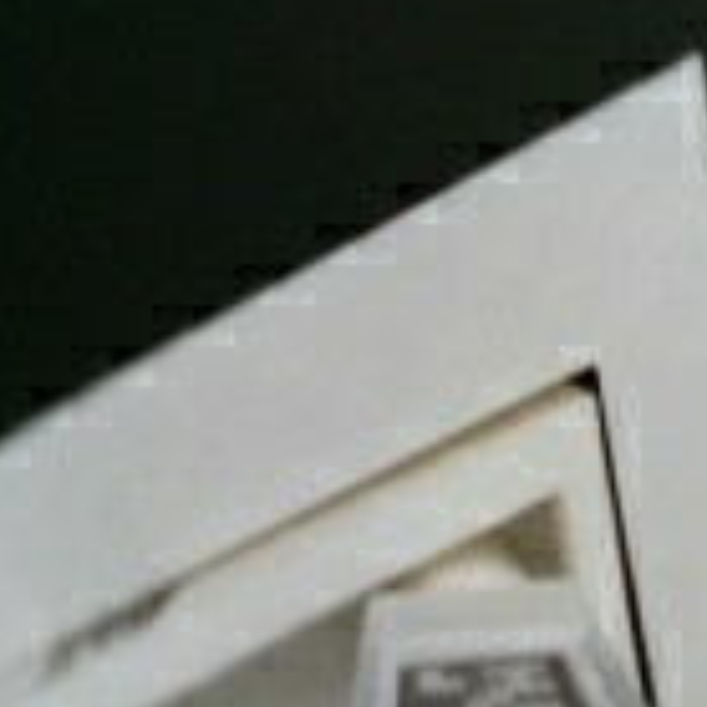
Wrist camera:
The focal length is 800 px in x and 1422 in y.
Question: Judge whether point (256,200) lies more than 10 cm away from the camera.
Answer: Yes

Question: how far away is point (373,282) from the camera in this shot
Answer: 12.4 cm

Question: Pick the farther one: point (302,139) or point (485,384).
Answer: Point (302,139)

